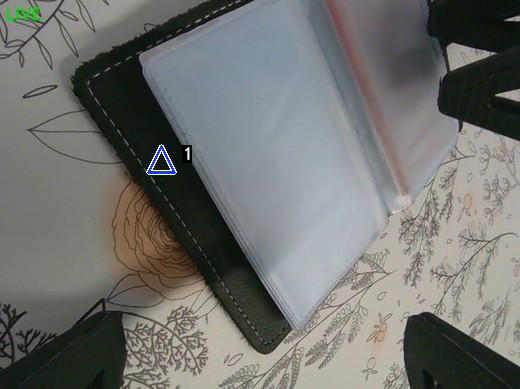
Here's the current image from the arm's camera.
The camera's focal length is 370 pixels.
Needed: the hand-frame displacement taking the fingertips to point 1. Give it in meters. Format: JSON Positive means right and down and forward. {"right_m": -0.028, "down_m": -0.040, "forward_m": 0.021}
